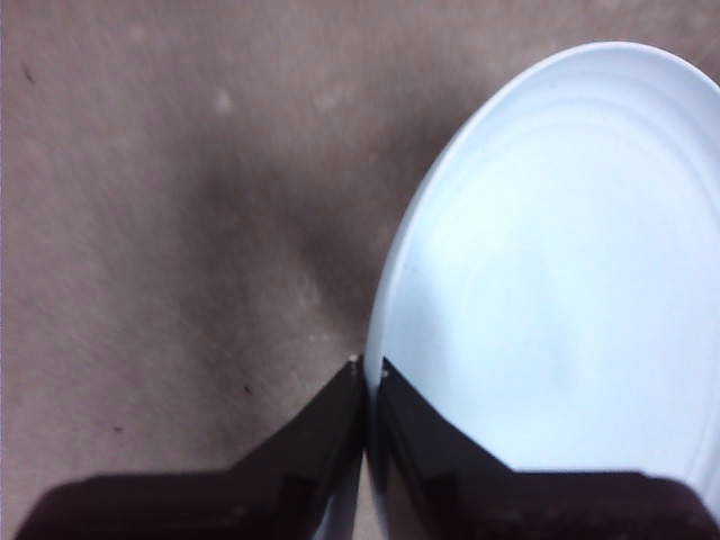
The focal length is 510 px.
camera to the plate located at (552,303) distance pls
~18.4 cm
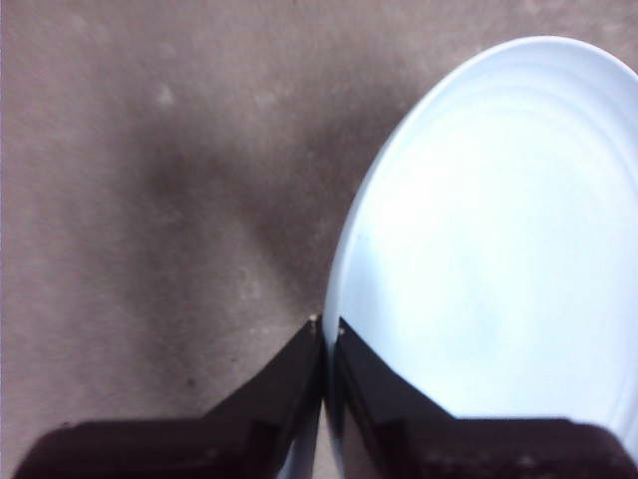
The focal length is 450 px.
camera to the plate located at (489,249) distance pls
~18.4 cm
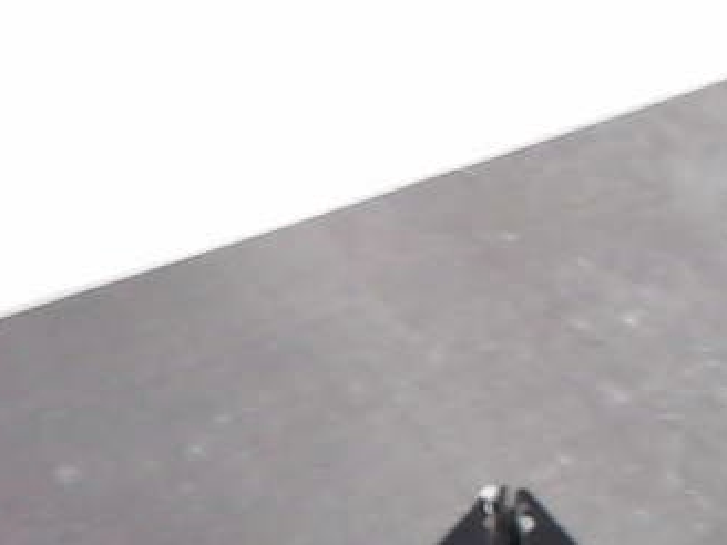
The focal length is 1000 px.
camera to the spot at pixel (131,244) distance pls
~85.1 cm
